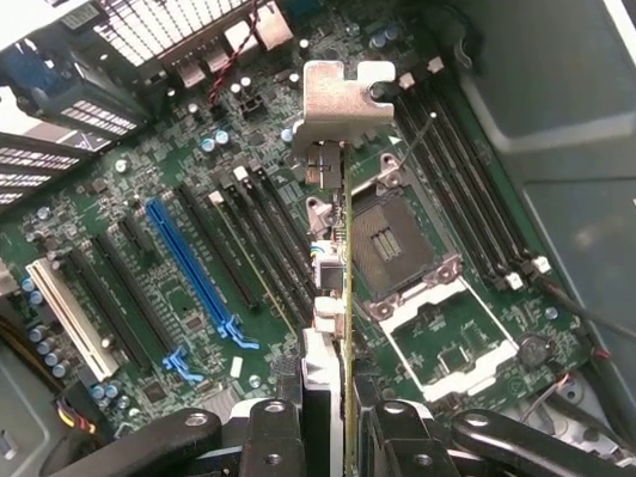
The camera sees the spot at pixel (463, 341) at a depth of 322mm.
Looking at the spot at pixel (115, 318) and the spot at pixel (199, 466), the camera sits closer to the spot at pixel (199, 466).
Between the bare processor socket at (389, 231) and the spot at pixel (78, 441), the one more in the foreground is the spot at pixel (78, 441).
The camera sees the green motherboard at (157, 178) at a depth of 295mm.
